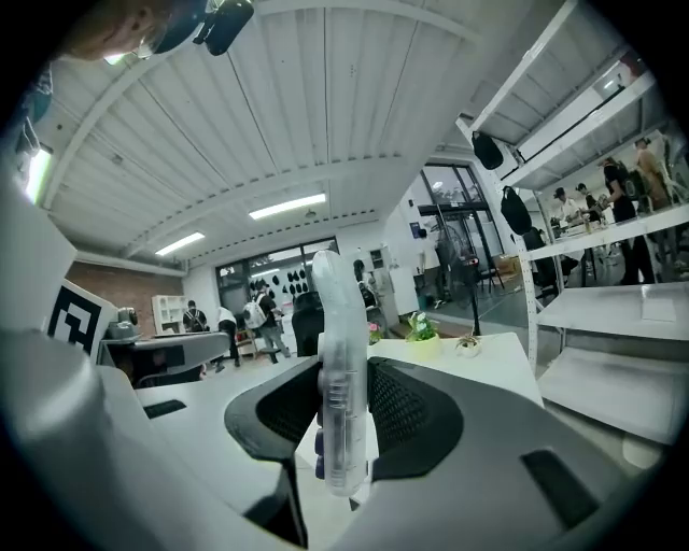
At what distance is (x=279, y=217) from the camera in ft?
10.344

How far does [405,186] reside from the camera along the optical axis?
2616mm

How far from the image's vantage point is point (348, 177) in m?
2.432

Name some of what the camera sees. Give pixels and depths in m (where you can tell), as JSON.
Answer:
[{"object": "calculator", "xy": [338, 377]}, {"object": "table", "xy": [474, 362], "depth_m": 0.405}]

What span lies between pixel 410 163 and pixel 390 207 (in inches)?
54.27

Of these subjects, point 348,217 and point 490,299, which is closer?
point 490,299

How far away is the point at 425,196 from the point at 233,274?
6.190 meters

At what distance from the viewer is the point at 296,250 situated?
4050 millimetres

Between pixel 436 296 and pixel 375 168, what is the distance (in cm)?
305.8

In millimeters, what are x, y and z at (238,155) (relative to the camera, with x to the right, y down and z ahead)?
(-1266, -1423, 1428)

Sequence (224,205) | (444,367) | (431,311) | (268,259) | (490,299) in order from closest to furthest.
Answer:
(444,367) < (224,205) < (490,299) < (431,311) < (268,259)

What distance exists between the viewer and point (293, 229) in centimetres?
381.5

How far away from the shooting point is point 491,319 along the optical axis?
159.3cm

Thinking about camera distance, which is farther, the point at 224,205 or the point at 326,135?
the point at 224,205

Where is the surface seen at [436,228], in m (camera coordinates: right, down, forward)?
(2.695, -1.439, 4.390)

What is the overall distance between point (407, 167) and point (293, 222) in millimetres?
2599

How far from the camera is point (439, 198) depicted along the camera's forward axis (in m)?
4.591

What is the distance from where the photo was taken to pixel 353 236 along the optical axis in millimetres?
3926
